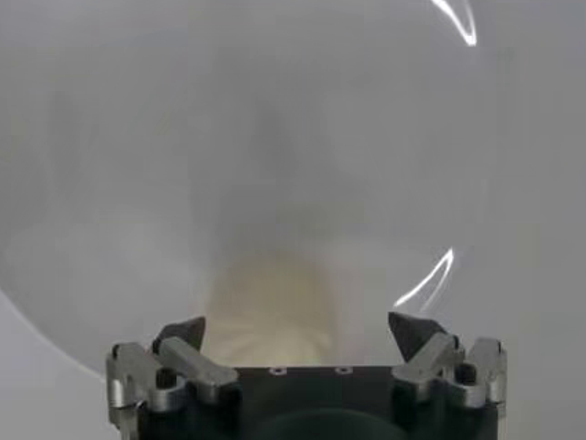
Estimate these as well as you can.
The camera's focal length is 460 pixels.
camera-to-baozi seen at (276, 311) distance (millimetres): 289
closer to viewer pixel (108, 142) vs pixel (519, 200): pixel (108, 142)
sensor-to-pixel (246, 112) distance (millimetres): 266
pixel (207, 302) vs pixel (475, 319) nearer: pixel (207, 302)
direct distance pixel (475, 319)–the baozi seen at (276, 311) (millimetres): 163
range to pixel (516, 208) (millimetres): 350
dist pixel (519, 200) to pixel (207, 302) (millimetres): 245
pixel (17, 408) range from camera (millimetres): 247
